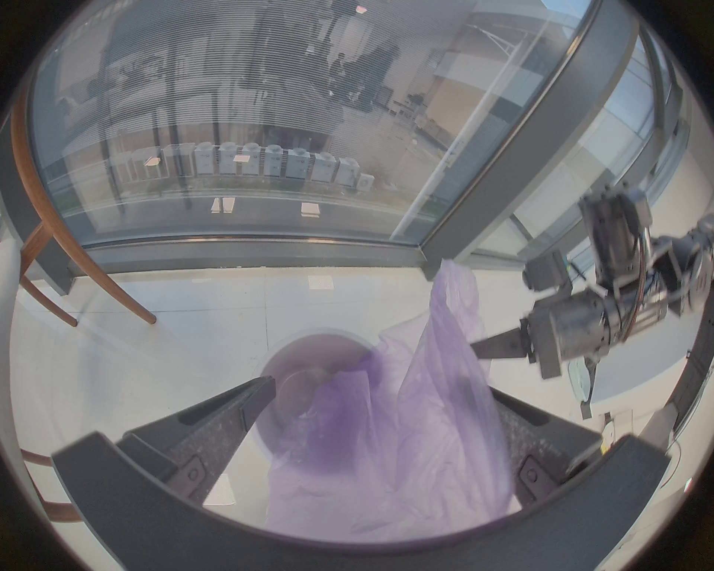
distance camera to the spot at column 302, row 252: 58.2 cm
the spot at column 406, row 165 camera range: 47.8 cm
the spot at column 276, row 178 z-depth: 42.4 cm
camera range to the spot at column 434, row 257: 75.6 cm
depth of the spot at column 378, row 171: 47.8 cm
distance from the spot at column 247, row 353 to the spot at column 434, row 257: 73.4 cm
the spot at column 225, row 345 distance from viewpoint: 41.6 cm
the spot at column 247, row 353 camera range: 42.9 cm
